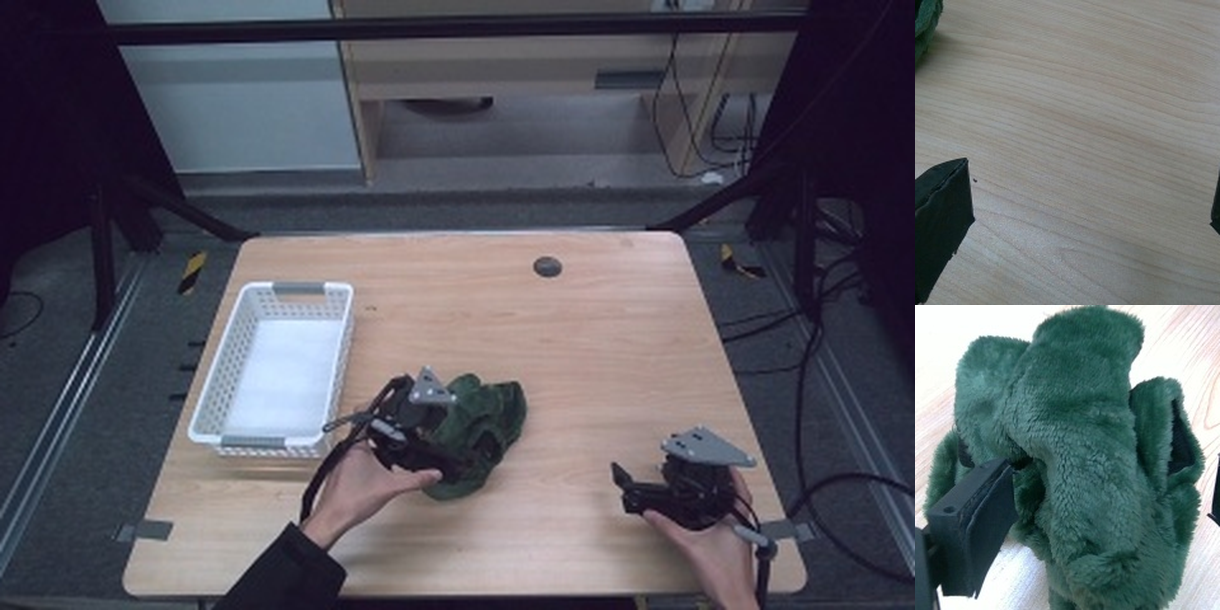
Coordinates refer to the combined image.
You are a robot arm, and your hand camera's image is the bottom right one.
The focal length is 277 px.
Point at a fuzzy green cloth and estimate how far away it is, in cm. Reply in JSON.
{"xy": [1083, 470], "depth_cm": 8.7}
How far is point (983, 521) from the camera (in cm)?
7.2
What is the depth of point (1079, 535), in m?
0.088
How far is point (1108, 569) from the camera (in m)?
0.083
